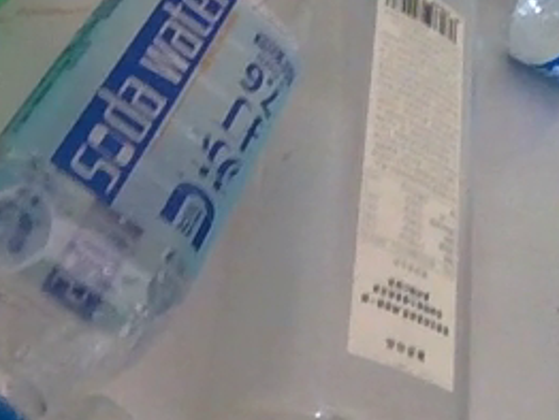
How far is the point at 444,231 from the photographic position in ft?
0.761

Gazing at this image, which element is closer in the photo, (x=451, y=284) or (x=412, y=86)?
(x=451, y=284)

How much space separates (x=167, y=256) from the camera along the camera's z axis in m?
0.184

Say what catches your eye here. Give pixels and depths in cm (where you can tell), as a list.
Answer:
- blue-capped clear bottle [133, 124]
- white-label bottle [365, 271]: 21.1 cm

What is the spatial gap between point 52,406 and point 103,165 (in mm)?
53

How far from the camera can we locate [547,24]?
34.9 cm

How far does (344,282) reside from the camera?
0.208 m

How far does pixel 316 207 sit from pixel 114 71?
0.064m

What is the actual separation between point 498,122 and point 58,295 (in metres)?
0.242

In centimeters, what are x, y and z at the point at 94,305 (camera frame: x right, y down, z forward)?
(-3.9, 2.0, 17.4)

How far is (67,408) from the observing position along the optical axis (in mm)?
175

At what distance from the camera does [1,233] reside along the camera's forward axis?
6.62 inches

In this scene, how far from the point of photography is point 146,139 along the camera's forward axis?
0.626 feet

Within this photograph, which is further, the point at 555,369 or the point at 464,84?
the point at 555,369

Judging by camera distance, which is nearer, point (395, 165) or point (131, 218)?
point (131, 218)

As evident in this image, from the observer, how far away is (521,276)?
334 millimetres

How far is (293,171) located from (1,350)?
9.9 cm

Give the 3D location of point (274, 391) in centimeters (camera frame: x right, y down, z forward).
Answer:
(-0.1, 4.3, 19.7)
